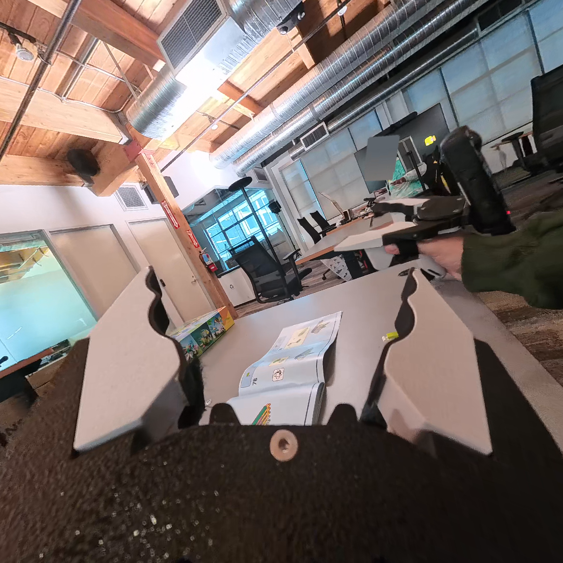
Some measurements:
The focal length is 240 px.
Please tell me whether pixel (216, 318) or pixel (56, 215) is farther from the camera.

pixel (56, 215)

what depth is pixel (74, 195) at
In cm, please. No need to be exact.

374 cm

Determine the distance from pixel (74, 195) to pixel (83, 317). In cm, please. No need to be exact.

196 cm

